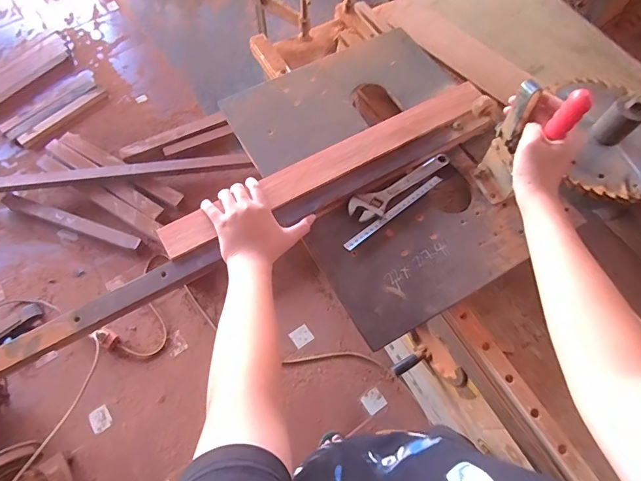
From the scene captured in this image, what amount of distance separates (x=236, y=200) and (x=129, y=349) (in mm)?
1011

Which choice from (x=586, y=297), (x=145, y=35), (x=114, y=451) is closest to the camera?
(x=586, y=297)

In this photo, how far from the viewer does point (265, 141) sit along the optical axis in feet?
2.293

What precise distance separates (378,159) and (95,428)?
3.942 feet

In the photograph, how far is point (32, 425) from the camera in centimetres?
126.4

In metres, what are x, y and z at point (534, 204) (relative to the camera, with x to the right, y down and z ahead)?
(0.257, -0.043, 0.507)

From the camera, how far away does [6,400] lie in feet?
4.036

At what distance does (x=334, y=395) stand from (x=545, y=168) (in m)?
1.032

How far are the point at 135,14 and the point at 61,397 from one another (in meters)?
1.933

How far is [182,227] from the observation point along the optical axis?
586 millimetres

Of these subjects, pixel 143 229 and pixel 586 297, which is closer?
pixel 586 297

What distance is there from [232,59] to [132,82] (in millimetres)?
492

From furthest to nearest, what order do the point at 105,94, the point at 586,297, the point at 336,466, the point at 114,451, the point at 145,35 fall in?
the point at 145,35 → the point at 105,94 → the point at 114,451 → the point at 586,297 → the point at 336,466

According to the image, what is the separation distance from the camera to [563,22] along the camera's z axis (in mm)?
909

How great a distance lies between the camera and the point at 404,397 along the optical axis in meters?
1.312

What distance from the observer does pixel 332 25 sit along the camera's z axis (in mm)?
874

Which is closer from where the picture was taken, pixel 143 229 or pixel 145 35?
pixel 143 229

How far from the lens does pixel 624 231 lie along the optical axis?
70.8cm

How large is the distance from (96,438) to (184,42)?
6.241 ft

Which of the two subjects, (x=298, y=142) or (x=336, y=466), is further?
(x=298, y=142)

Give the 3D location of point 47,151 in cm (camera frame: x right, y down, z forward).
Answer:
(-112.3, -36.3, 164.0)

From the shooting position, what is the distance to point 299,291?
143.4 centimetres

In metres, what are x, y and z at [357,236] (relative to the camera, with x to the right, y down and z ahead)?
(0.055, -0.006, 0.619)
